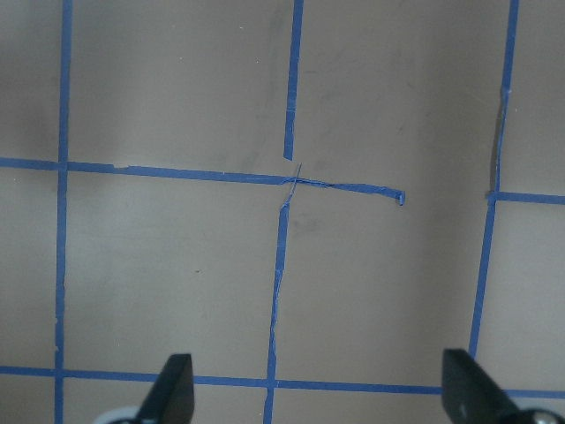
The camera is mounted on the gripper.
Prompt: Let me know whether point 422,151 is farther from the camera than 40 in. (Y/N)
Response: N

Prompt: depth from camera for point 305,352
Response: 18.9 in

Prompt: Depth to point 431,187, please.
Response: 18.4 in

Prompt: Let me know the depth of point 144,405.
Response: 4.5 in

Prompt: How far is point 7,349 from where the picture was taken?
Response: 18.3 in

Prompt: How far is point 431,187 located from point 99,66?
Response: 15.3 in

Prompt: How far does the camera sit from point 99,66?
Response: 17.3 in

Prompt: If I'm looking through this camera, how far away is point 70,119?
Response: 17.5 in

